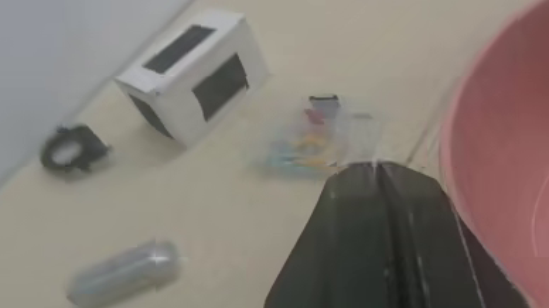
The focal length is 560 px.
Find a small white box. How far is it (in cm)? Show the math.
Pixel: (205, 62)
Edge pixels: (164, 34), (231, 108)
Apparent span = sqrt((231 - 164)^2 + (108 - 34)^2) = 100 px
Real span ≈ 9.2 cm
Depth = focal length * real span / apparent span = 560 * 9.2 / 100 = 51.5 cm
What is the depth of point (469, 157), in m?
0.174
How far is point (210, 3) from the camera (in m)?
0.707
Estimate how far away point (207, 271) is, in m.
0.391
